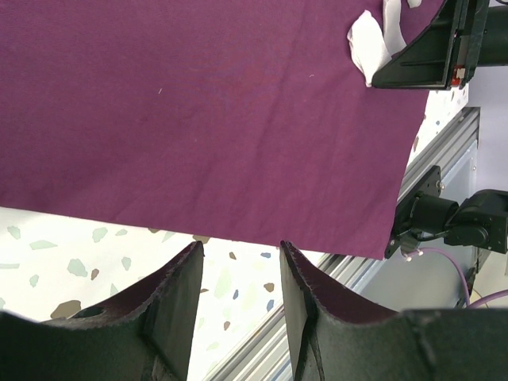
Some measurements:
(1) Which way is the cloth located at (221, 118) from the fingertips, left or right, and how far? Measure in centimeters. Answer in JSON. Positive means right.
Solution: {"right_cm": -2.3}
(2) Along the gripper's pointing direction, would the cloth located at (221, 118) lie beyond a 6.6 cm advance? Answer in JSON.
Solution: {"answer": true}
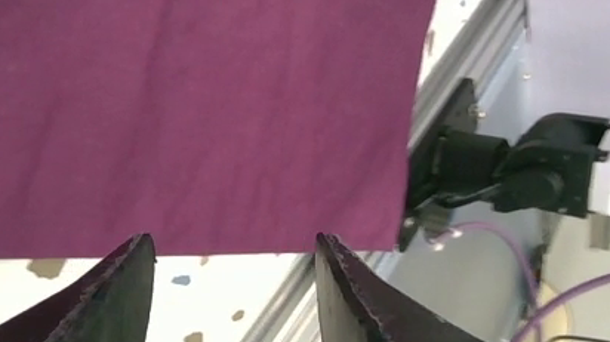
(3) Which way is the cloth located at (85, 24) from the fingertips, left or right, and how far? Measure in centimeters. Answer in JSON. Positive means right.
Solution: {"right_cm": -7.0}
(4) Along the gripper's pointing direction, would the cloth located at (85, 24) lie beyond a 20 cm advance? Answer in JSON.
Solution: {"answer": false}
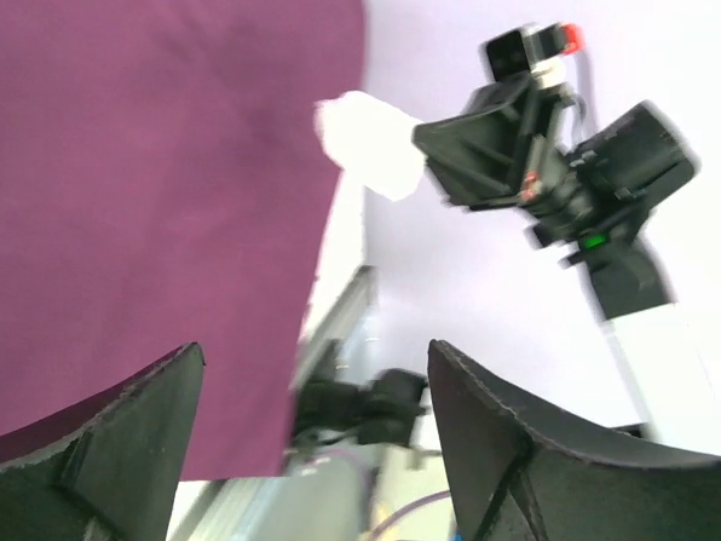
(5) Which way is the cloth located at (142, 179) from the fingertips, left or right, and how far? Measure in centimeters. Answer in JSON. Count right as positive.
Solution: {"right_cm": -11.4}
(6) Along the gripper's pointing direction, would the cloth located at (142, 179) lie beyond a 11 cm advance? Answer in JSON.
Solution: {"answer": true}
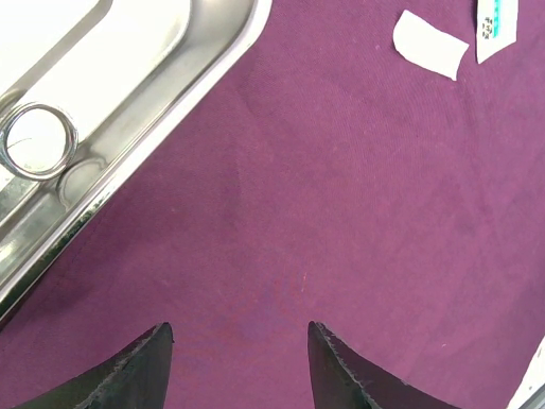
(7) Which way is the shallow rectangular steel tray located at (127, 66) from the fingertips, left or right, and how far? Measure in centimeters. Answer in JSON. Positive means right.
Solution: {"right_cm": -4.4}
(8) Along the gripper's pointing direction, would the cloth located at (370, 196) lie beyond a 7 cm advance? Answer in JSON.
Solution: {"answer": true}
